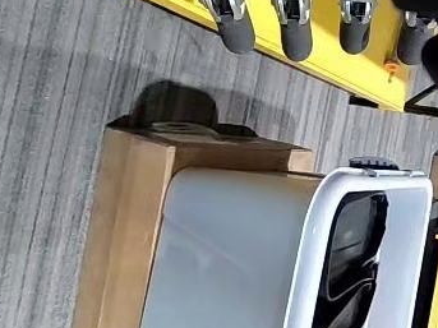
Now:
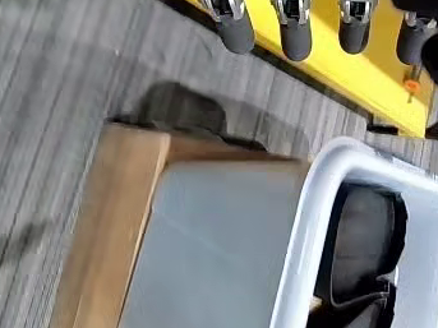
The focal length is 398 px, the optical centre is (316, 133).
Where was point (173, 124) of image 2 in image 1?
[169, 121]
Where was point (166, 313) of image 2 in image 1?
[185, 305]
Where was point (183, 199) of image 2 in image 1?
[192, 206]
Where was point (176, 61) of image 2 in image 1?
[168, 60]
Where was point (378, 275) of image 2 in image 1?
[364, 260]
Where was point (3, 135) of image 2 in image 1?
[13, 150]
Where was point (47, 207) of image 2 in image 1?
[60, 209]
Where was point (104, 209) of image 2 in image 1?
[114, 210]
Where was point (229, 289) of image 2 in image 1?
[242, 289]
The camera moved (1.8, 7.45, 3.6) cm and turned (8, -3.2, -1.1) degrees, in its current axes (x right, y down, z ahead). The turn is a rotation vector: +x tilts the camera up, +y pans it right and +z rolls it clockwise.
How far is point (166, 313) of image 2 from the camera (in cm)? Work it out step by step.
Match in image 1: (185, 305)
Lens distortion: small
With the camera's turn undone = (185, 305) rotated by (-8, 3.2, 1.1) degrees = (197, 369)
Parallax in y = 369 - 313 = 56 px
Pixels from centre = 369 - 133 = 236 px
Depth = (focal length * move down - pixels from centre * move ahead) / parallax = (398 * 7.45 - 236 * 3.6) / 56 = (2965.1 - 849.6) / 56 = 2115.5 / 56 = 37.8 cm
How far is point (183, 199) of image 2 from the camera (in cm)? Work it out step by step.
Match in image 1: (192, 206)
Lens distortion: small
With the camera's turn undone = (192, 206) rotated by (-8, 3.2, 1.1) degrees = (210, 261)
Parallax in y = 261 - 199 = 62 px
Pixels from centre = 261 - 133 = 128 px
Depth = (focal length * move down - pixels from centre * move ahead) / parallax = (398 * 7.45 - 128 * 3.6) / 62 = (2965.1 - 460.8) / 62 = 2504.3 / 62 = 40.4 cm
